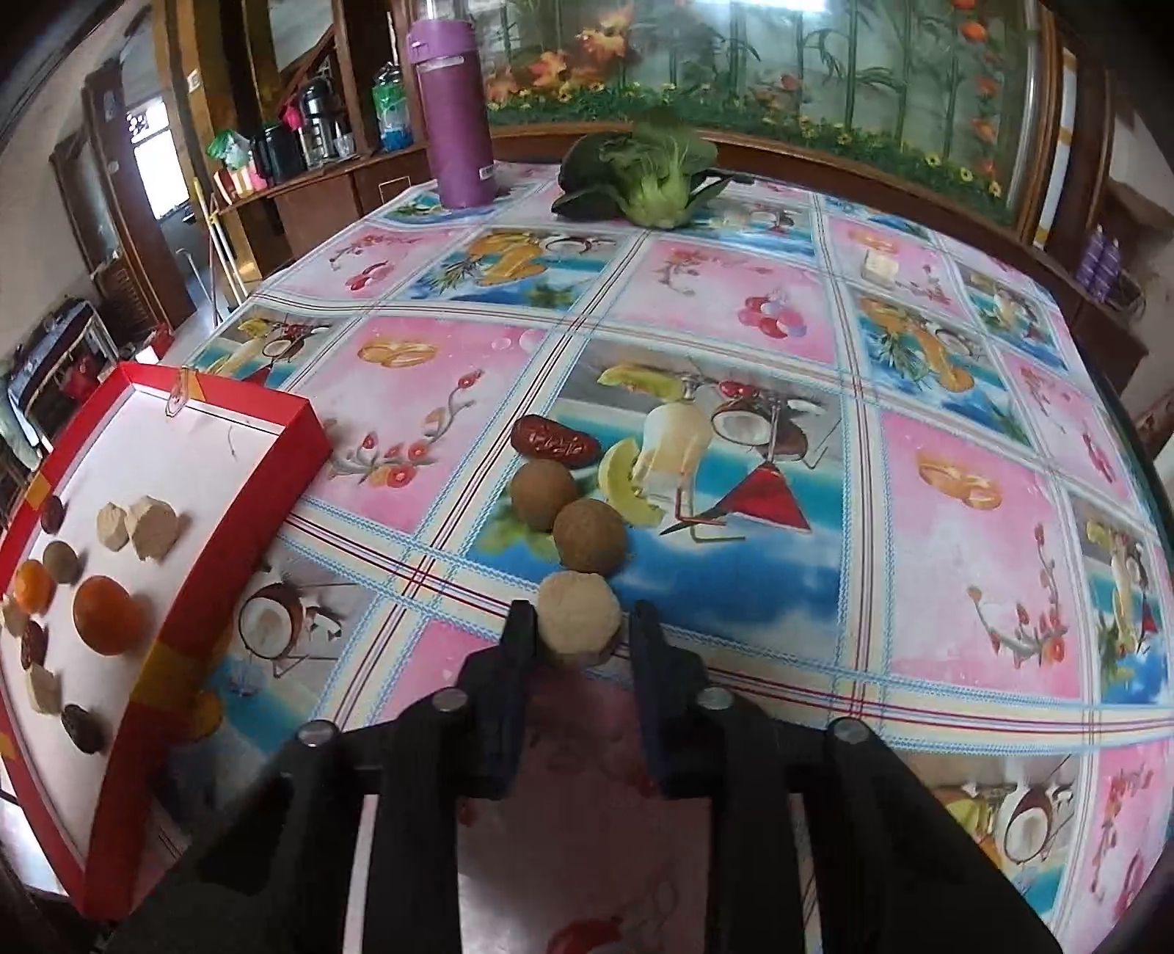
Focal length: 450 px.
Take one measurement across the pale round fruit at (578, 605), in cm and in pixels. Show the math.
Actual size ≈ 2.7 cm
Edges: (573, 570), (587, 666)
Apparent size = √((587 − 573)² + (666 − 570)²) = 97 px
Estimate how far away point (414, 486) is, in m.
0.165
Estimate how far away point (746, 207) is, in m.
0.346
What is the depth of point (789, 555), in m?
0.140
